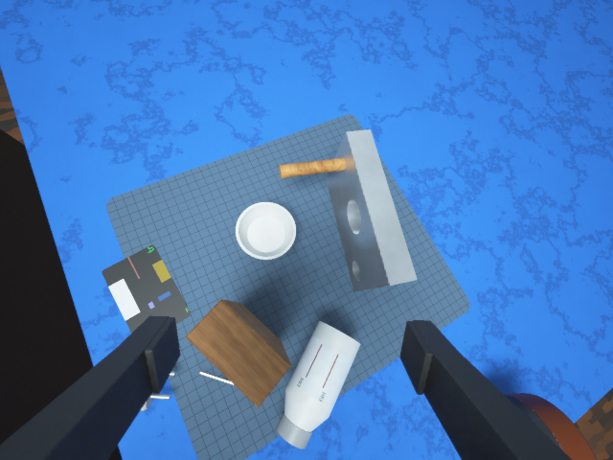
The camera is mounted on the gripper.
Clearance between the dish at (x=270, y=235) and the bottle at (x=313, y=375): 7.6cm
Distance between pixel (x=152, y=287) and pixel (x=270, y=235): 13.1cm
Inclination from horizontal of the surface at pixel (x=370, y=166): 0 deg
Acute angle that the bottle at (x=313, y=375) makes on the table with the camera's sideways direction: 61 deg
